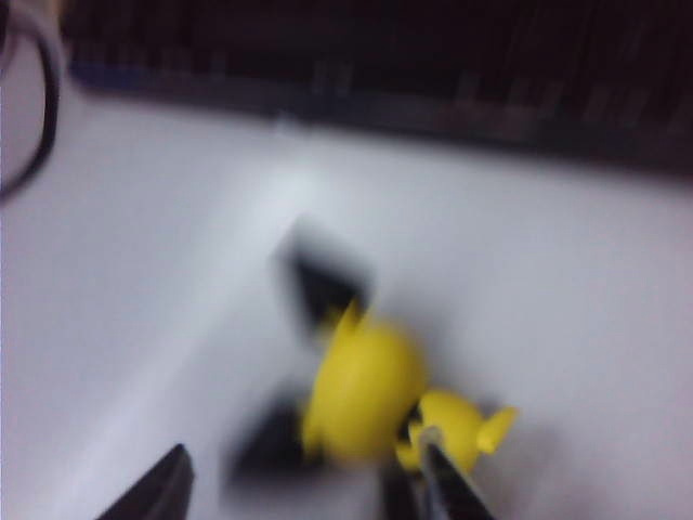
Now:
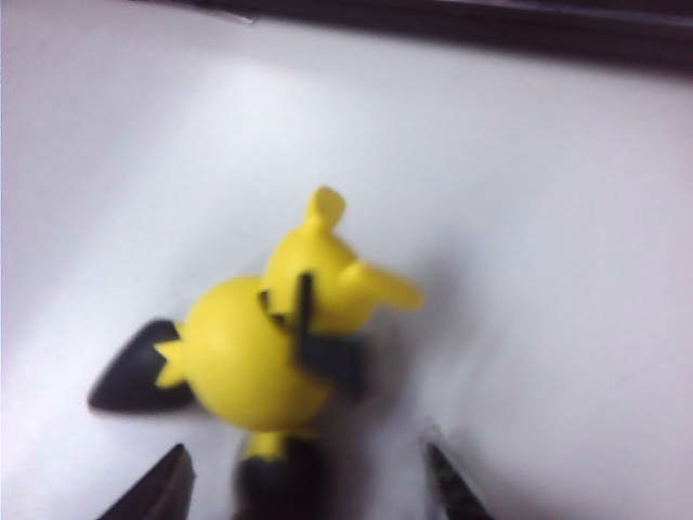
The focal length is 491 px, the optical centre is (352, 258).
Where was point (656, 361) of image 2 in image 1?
[640, 403]
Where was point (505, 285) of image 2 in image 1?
[516, 345]
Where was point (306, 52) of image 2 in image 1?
[345, 162]
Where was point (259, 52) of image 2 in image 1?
[306, 162]
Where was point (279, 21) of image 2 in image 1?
[322, 137]
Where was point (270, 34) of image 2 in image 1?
[315, 147]
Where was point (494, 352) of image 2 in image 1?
[512, 399]
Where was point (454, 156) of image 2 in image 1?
[468, 243]
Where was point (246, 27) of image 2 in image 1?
[300, 142]
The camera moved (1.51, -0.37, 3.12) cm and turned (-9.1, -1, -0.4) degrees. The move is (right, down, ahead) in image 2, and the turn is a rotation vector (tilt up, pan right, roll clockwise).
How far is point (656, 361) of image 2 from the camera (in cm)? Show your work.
Same point in image 1: (640, 403)
Lens distortion: small
Corrected for the turn = (640, 403) rotated by (9.1, 1, 0.4) degrees = (641, 324)
Parallax in y = 324 − 361 = -37 px
Pixels from centre = 324 − 258 = 66 px
Depth = (focal length × move down − pixels from centre × move ahead) ÷ parallax = (491 × (-0.37) − 66 × 3.12) ÷ (-37) = (-181.67 − 205.92) ÷ (-37) = -387.59 ÷ (-37) = 10.5 cm
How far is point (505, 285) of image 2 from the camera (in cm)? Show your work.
Same point in image 1: (516, 345)
Lens distortion: small
Corrected for the turn = (516, 345) rotated by (9.1, 1, 0.4) degrees = (523, 268)
Parallax in x = 523 − 505 = 18 px
Pixels from centre = 523 − 352 = 171 px
Depth = (focal length × move right − pixels from centre × move ahead) ÷ parallax = (491 × 1.51 − 171 × 3.12) ÷ 18 = (741.41 − 533.52) ÷ 18 = 207.89 ÷ 18 = 11.5 cm
